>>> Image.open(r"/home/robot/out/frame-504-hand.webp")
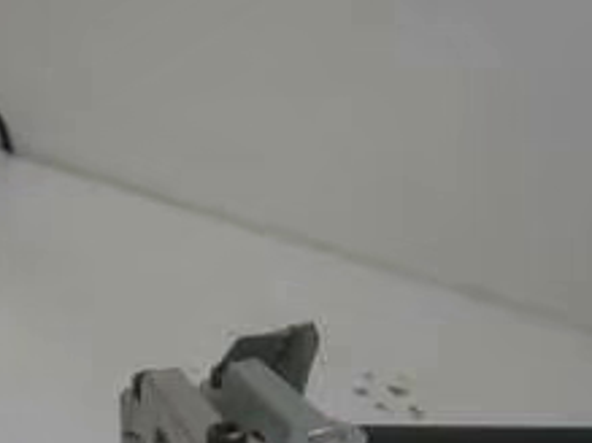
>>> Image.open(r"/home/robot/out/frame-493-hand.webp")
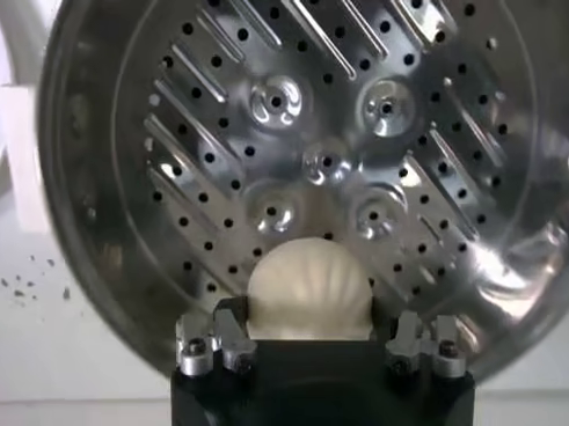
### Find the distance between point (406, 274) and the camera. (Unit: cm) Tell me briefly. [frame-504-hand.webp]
Roughly 61.1 centimeters from the viewpoint.

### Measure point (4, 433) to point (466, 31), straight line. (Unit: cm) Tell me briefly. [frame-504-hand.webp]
Straight line: 36.1 centimeters.

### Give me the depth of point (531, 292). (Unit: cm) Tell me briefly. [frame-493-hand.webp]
Roughly 22.9 centimeters from the viewpoint.

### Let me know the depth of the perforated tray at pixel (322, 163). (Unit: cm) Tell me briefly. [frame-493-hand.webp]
26.7 centimeters, roughly.

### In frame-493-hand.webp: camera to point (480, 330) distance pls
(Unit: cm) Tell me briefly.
Point (480, 330) sits about 24.1 centimeters away.

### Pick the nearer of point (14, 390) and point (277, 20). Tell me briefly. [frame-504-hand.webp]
It looks like point (14, 390) is nearer.

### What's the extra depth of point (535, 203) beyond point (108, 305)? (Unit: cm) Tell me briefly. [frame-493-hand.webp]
That's about 3.4 centimeters.

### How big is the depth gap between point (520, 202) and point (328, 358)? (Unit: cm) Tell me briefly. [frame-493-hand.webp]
10.4 centimeters more distance.

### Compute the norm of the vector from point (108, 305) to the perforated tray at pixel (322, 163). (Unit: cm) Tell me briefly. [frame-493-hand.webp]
Somewhere around 16.1 centimeters.

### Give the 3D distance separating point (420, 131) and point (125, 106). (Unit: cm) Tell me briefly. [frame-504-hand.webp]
21.2 centimeters

